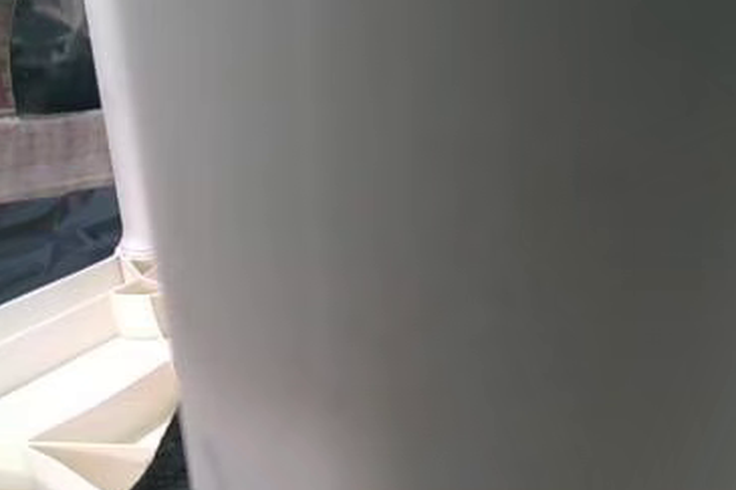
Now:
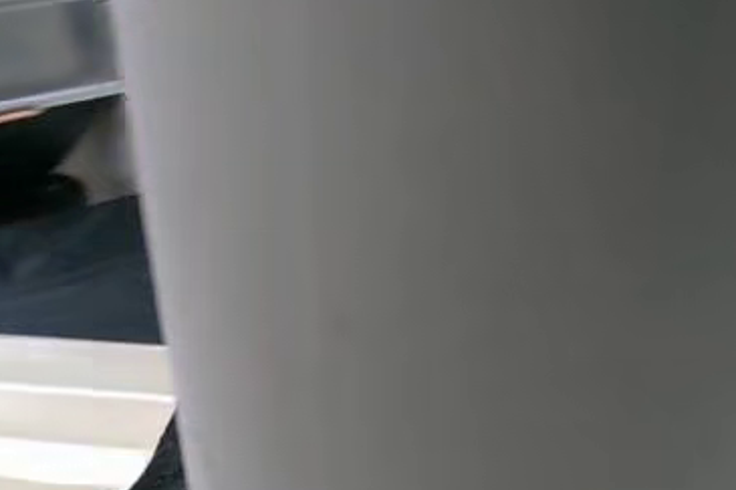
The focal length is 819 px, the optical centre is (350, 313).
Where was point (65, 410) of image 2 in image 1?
hidden
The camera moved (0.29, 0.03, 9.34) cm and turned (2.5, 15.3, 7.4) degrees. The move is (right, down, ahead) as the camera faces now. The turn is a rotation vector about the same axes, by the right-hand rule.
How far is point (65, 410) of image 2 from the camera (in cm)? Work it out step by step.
Match in image 1: hidden, so can't triangulate
Depth by eye: about 39.9 cm
